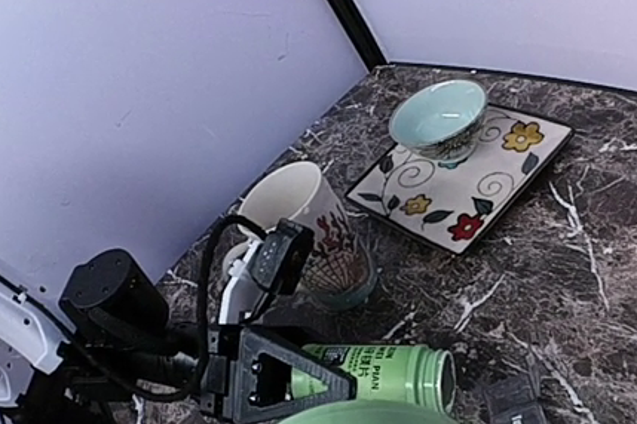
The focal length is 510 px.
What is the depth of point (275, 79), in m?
0.816
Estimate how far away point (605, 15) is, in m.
0.501
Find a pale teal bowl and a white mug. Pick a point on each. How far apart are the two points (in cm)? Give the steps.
Pale teal bowl: at (426, 123), depth: about 58.5 cm
White mug: at (346, 279), depth: about 49.6 cm
Gap across the image: about 20.3 cm
Depth gap = 58.5 - 49.6 = 8.9 cm
Total distance = sqrt(gap across the image^2 + depth gap^2) = sqrt(20.3^2 + 8.9^2) = 22.2 cm
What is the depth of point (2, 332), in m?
0.351
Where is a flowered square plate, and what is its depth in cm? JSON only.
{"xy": [446, 205], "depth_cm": 54.4}
